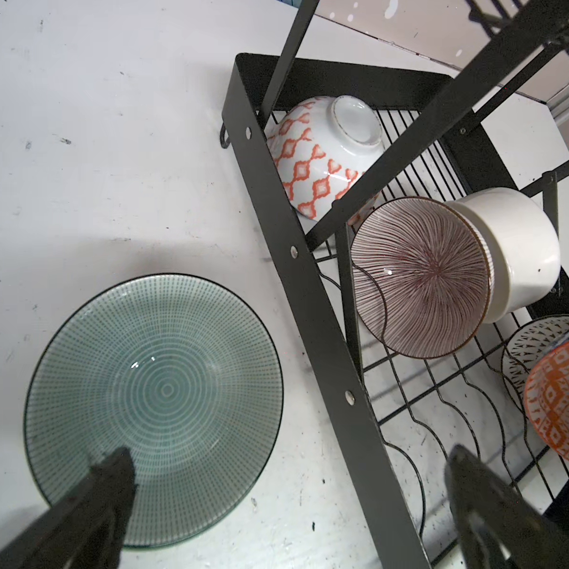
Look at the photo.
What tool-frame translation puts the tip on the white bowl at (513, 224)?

17.4 centimetres to the right, 1.3 centimetres up, 17.2 centimetres forward

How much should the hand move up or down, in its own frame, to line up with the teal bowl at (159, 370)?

4.3 centimetres down

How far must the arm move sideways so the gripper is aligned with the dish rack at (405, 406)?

9.9 centimetres to the right

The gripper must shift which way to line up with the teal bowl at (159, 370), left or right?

Left

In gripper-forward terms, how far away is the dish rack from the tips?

12.9 centimetres

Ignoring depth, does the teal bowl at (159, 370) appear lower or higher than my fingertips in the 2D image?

Higher

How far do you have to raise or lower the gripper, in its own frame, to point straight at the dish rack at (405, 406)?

12.0 centimetres down

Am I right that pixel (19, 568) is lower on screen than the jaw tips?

Yes

